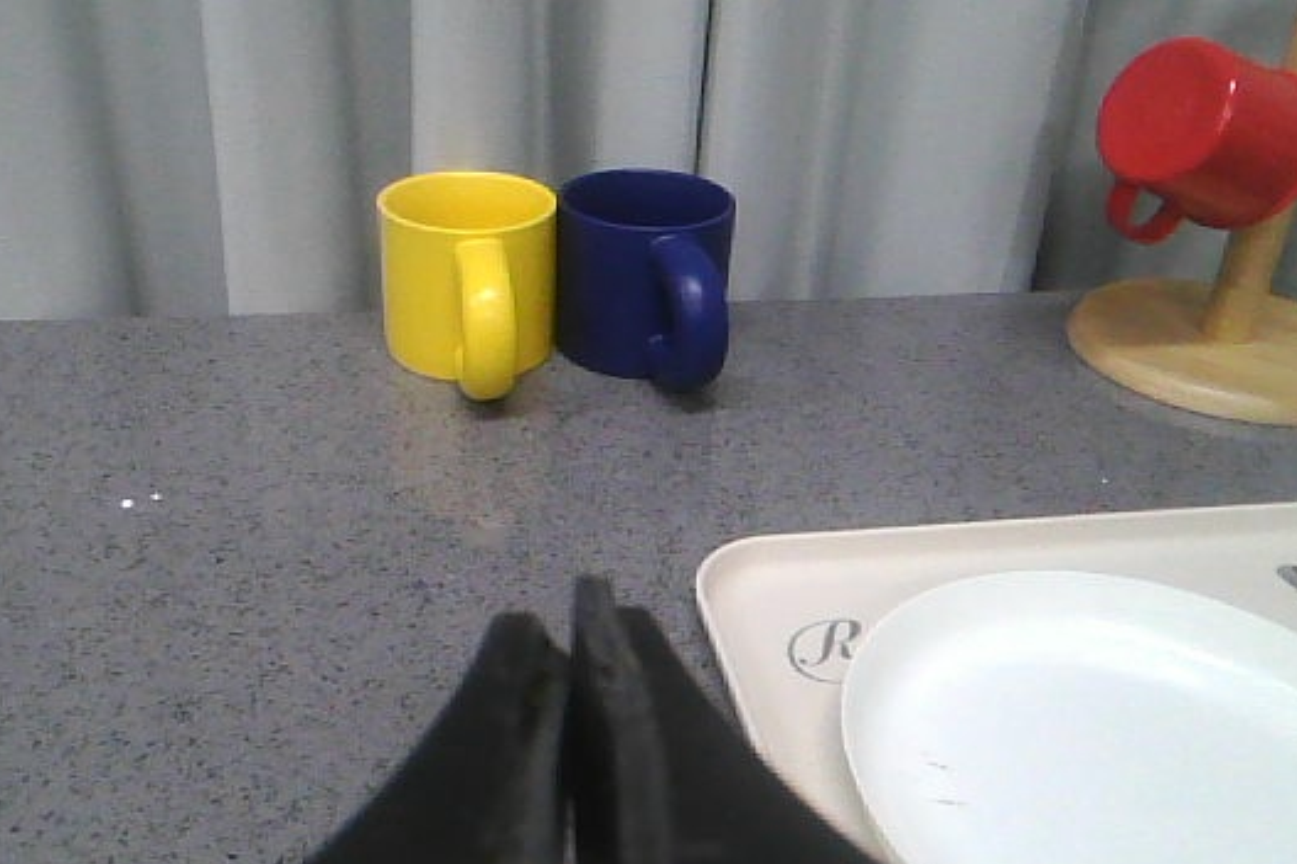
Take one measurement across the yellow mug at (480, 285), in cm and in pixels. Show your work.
Real size ≈ 8.4 cm
Opposite edges: (382, 285), (552, 285)
Apparent size = 552 − 382 = 170 px
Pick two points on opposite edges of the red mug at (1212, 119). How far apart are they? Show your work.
Real size ≈ 8.5 cm
Opposite edges: (1201, 40), (1227, 228)
Apparent size = √((1227 − 1201)² + (228 − 40)²) = 190 px
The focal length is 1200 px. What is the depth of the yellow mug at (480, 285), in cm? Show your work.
Depth = focal length × real size / apparent size = 1200 × 8.4 / 170 = 59.3 cm
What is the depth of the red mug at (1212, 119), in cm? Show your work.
Depth = focal length × real size / apparent size = 1200 × 8.5 / 190 = 53.7 cm
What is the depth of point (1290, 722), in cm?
39.3
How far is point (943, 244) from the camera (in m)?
0.691
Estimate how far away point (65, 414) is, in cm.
56.4
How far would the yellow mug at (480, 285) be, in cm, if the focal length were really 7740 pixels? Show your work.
Depth = focal length × real size / apparent size = 7740 × 8.4 / 170 = 382.4 cm
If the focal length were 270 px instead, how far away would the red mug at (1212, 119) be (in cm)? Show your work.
Depth = focal length × real size / apparent size = 270 × 8.5 / 190 = 12.1 cm
